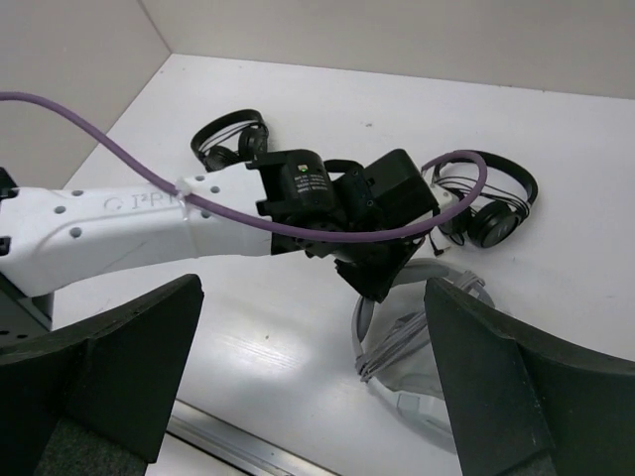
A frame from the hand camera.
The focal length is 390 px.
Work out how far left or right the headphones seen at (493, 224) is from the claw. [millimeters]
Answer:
right: 230 mm
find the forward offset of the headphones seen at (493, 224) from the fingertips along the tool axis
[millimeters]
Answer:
269 mm
